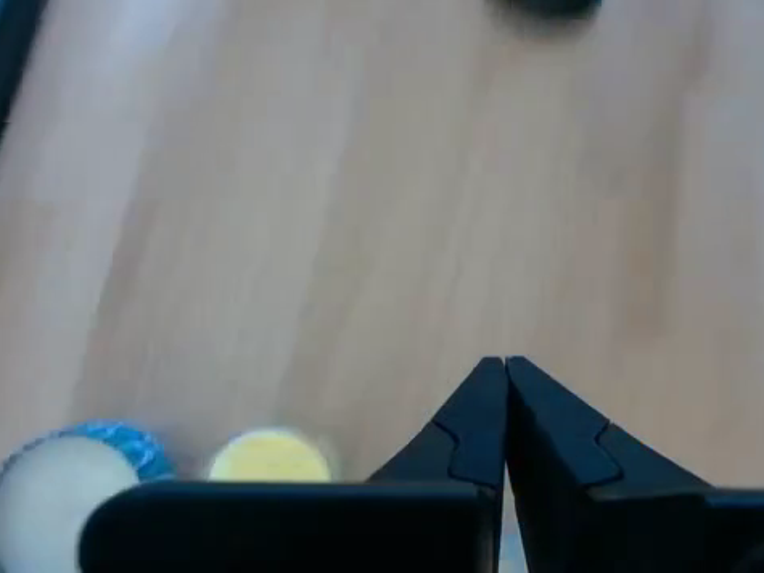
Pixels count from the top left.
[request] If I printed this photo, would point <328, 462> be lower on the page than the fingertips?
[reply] Yes.
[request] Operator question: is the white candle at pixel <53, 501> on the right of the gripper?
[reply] No.
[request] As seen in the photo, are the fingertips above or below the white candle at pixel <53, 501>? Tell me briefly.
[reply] In the photo, the fingertips are above the white candle at pixel <53, 501>.
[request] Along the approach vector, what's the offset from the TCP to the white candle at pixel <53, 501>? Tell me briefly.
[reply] Estimated 5.2cm.
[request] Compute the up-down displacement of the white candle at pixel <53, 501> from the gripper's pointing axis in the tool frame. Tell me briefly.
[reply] Estimate: 8.1cm down.
